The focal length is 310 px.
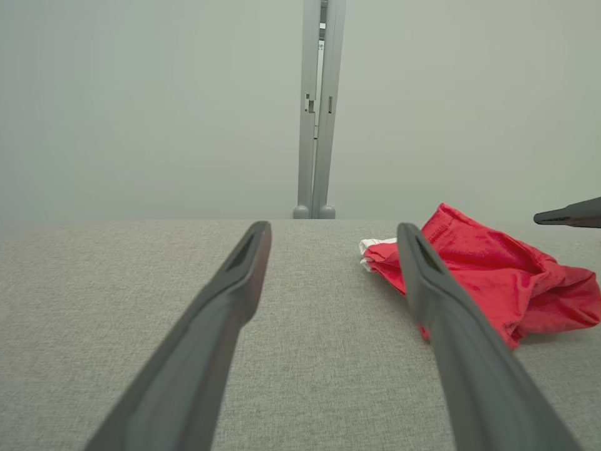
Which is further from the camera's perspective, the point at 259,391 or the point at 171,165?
the point at 171,165

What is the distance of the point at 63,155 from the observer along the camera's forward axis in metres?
0.667

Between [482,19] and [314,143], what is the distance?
1.444ft

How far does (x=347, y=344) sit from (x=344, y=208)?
56.6cm

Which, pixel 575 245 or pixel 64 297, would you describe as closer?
pixel 64 297

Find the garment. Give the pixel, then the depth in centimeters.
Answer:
[487, 270], 25.1 centimeters

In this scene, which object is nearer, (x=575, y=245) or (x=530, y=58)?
(x=575, y=245)

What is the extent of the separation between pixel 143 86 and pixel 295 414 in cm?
65.0

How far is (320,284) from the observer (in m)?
0.307

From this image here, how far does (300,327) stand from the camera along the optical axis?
0.261 m

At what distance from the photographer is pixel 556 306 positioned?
23.1 cm

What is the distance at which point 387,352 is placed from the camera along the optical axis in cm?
23.9

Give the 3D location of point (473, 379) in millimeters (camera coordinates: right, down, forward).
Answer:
(36, 32, 60)

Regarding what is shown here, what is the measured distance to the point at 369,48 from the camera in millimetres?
606

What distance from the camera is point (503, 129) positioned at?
2.330 ft

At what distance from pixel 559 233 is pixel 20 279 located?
2.257 ft

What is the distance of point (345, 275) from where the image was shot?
321 mm

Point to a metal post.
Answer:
[315,106]

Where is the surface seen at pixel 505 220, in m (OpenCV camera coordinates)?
(0.600, -0.015, 0.845)
